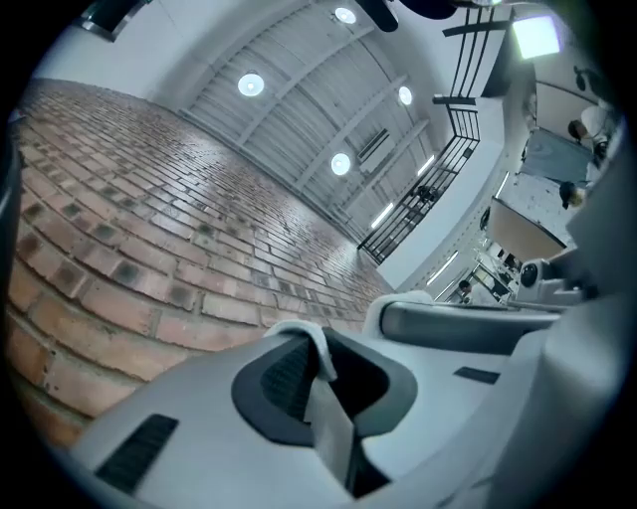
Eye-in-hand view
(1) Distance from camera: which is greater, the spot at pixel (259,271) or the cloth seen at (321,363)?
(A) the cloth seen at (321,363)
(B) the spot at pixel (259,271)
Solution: (B) the spot at pixel (259,271)
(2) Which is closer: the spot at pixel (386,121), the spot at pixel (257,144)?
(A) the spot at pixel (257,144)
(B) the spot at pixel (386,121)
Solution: (A) the spot at pixel (257,144)
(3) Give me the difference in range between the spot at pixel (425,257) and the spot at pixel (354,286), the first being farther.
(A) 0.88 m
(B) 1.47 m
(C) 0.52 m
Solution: (B) 1.47 m
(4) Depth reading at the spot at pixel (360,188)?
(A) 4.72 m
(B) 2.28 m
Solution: (A) 4.72 m
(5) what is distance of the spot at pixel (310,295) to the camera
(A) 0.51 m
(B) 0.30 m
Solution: (A) 0.51 m
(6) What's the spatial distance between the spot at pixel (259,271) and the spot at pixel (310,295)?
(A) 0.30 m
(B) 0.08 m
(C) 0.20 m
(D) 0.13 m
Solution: (C) 0.20 m
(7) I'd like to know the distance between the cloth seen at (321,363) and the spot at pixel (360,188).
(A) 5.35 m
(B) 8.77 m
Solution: (A) 5.35 m
